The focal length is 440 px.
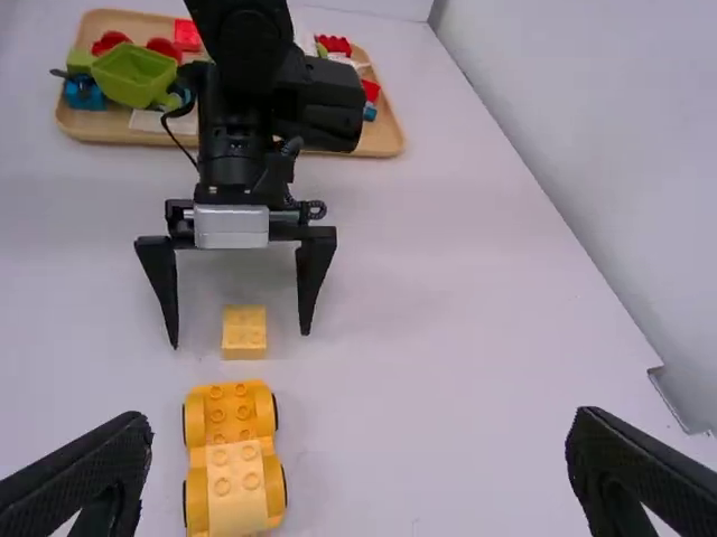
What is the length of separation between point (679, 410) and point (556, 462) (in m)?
0.163

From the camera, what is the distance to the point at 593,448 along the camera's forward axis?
8.6cm

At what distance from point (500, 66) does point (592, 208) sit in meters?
0.295

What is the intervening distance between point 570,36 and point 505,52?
0.130 metres

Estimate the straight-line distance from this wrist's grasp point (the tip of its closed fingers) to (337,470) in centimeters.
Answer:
23.4

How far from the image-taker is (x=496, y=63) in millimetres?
697

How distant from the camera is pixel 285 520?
27.8 cm

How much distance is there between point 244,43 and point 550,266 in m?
0.388

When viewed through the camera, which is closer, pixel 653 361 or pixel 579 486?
pixel 579 486

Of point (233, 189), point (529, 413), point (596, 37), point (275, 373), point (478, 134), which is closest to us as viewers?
point (233, 189)

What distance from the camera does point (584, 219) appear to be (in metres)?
0.558

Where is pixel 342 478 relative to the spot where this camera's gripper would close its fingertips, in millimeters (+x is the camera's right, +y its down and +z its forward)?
(-13, 107, 207)

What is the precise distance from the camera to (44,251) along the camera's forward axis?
1.152 ft

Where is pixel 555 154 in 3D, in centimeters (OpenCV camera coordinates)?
(26.6, -16.2, 59.6)

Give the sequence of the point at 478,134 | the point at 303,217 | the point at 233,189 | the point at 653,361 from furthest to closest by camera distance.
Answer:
the point at 478,134
the point at 653,361
the point at 303,217
the point at 233,189

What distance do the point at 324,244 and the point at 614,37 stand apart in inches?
17.68

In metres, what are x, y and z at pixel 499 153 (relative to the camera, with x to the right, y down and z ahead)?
(0.194, -0.167, 0.611)

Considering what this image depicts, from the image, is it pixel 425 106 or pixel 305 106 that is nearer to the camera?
pixel 305 106

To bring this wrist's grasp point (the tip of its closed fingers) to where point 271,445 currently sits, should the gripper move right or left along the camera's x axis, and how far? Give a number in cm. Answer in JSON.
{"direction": "left", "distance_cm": 5.8}

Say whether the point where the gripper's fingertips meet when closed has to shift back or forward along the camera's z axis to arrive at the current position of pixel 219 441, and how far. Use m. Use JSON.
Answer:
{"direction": "forward", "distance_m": 0.179}

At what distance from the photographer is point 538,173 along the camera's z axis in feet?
2.058

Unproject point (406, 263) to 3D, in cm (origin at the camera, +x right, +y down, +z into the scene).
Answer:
(4.6, -1.0, 43.9)

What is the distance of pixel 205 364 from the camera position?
0.328 m

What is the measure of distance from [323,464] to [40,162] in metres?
0.373

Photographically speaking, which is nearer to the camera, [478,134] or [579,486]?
[579,486]

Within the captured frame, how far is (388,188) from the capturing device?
504 millimetres

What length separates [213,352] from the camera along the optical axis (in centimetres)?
33.4
